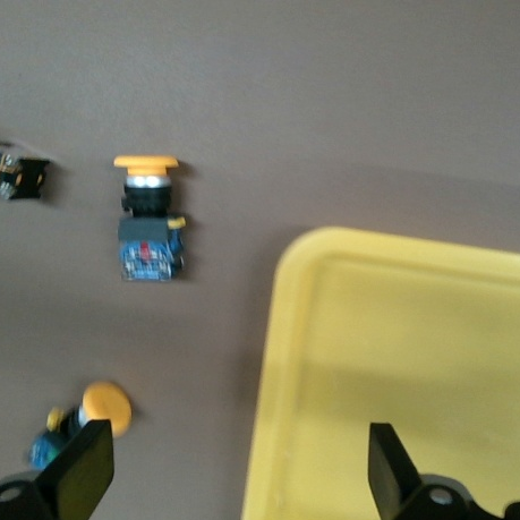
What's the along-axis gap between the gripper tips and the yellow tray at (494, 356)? about 13.1 cm
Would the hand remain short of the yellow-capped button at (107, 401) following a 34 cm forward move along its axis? no
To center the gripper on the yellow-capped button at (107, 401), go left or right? left
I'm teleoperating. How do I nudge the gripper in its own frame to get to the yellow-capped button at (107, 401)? left: 10.8 cm / down: 4.9 cm / forward: 14.5 cm
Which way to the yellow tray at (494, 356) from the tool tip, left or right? right
